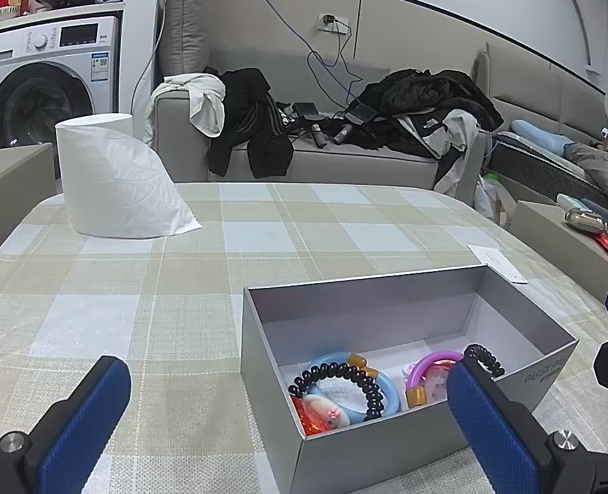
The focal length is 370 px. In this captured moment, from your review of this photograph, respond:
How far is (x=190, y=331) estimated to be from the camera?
248 mm

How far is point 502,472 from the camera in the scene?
0.068m

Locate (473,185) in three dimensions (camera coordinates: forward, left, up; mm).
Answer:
(1524, -760, 279)

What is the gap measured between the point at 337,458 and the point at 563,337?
0.535 ft

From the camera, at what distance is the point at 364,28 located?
1770mm

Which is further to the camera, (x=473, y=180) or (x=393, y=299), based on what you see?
(x=473, y=180)

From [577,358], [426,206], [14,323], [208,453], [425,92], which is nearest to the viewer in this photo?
[208,453]

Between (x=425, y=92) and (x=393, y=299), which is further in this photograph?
(x=425, y=92)

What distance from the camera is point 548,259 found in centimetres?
45.7

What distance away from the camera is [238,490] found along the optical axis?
0.483ft

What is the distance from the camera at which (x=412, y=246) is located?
0.425m

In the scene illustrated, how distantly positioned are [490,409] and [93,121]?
41.1 cm

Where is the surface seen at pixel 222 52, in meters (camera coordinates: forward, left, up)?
(1.572, 0.380, 0.932)

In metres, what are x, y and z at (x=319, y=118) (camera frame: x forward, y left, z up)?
(1.319, -0.061, 0.473)

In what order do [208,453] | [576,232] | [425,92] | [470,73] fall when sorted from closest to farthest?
[208,453] < [576,232] < [425,92] < [470,73]

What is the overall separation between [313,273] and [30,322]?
25.0 centimetres

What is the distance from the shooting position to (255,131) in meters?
1.266

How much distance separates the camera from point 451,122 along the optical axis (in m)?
1.379

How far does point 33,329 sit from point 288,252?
248 mm

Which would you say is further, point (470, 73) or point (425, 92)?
point (470, 73)

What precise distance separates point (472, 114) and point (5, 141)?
6.228 ft

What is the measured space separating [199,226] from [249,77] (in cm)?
116.8

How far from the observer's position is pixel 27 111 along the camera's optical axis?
1060 millimetres
